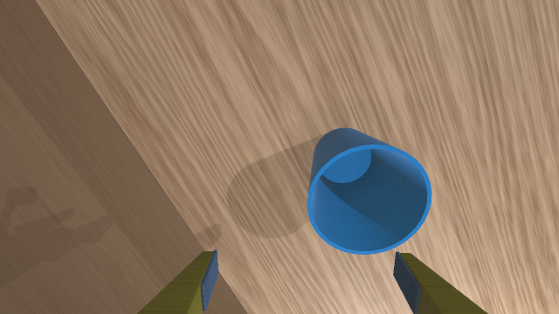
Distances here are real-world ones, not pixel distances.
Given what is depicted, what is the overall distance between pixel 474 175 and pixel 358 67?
165 millimetres

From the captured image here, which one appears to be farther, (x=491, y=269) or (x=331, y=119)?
(x=491, y=269)

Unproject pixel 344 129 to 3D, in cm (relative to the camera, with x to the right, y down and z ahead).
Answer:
(6.1, -2.6, 27.8)

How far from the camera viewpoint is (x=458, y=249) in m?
0.334

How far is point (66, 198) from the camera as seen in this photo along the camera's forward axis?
1.068 meters

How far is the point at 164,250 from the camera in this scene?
113.4cm

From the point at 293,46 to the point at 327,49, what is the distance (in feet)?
0.103

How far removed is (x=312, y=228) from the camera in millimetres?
329

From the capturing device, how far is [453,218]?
32.2 centimetres

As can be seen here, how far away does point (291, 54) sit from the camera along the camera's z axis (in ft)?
0.885

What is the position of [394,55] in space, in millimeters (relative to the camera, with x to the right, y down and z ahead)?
(103, -91, 268)

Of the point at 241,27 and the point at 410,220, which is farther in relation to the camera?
the point at 241,27

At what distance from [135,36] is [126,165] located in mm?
862

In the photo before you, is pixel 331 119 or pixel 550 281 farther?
pixel 550 281

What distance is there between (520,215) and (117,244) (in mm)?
1217

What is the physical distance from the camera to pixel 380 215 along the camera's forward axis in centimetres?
24.9

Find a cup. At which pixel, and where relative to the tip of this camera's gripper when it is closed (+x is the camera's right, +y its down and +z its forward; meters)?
[365, 193], offset (0.068, -0.018, 0.133)

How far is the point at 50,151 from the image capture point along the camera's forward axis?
101.0 cm
